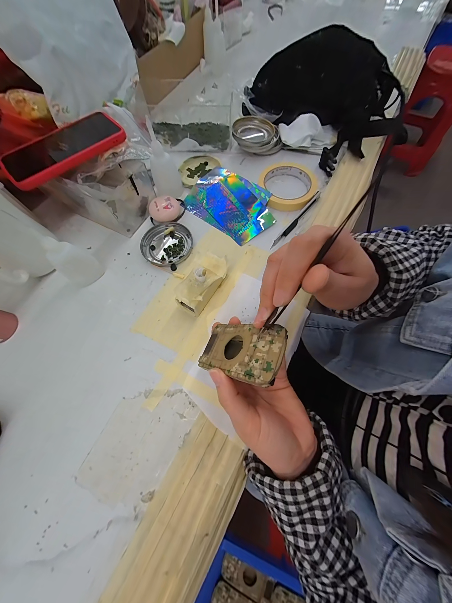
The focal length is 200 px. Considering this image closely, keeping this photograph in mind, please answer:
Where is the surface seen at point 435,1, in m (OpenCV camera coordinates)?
(0.672, -0.960, 0.653)

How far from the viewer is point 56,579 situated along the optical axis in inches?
7.43

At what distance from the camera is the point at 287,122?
15.78 inches

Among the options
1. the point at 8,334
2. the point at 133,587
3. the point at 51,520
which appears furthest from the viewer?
the point at 8,334

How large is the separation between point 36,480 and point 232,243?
0.37 metres

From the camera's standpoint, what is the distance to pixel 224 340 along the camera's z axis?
20.6cm

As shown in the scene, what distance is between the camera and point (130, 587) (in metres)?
0.18

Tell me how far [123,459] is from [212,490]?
10.2 cm

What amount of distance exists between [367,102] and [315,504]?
648mm

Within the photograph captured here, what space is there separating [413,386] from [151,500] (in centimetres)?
27.1

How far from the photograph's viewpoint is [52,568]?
0.19 metres

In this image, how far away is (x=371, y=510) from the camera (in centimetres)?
16.5

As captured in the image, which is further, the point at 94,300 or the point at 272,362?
the point at 94,300

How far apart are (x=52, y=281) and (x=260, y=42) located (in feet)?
3.51

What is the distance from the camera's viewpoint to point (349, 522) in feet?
0.60

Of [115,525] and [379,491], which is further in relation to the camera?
[115,525]

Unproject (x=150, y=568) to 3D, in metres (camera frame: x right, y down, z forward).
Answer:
(-0.069, 0.245, 0.187)

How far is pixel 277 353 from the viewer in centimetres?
15.3

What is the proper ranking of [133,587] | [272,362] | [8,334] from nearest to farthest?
[272,362] → [133,587] → [8,334]

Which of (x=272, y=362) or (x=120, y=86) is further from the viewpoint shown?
(x=120, y=86)

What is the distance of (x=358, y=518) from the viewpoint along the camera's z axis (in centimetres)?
17.0

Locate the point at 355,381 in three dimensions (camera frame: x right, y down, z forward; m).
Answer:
(0.158, 0.098, 0.249)

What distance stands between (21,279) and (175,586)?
37.8 centimetres
